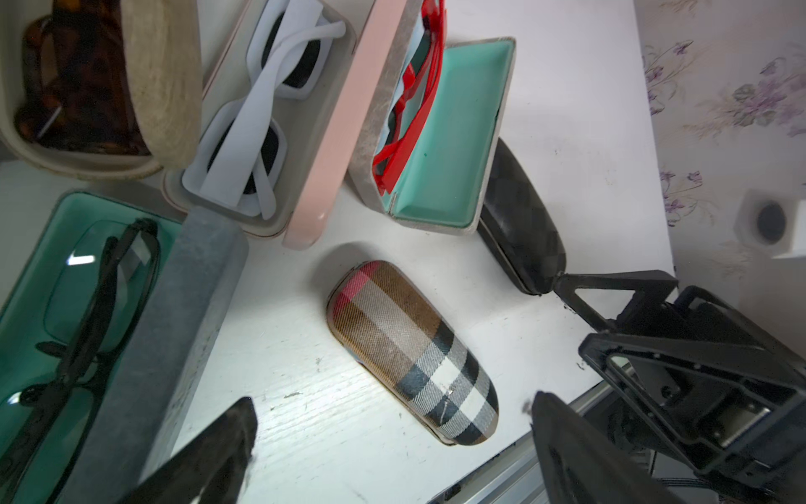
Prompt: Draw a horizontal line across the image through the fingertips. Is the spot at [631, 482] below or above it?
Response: below

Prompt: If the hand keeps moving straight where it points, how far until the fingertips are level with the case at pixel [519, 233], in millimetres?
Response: 168

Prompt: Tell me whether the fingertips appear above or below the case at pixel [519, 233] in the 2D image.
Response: below

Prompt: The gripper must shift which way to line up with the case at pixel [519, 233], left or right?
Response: right

